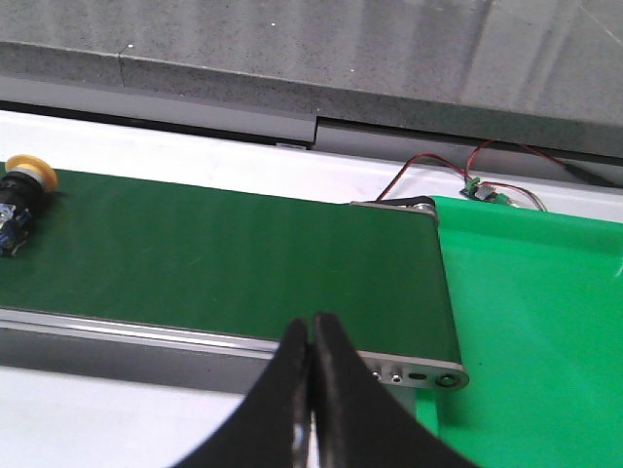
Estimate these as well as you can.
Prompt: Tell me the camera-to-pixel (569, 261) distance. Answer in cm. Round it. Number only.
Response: 48

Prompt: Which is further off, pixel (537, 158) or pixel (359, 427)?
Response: pixel (537, 158)

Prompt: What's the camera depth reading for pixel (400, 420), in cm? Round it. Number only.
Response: 7

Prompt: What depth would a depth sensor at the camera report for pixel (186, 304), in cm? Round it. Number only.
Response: 32

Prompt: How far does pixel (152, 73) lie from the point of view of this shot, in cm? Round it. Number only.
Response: 52

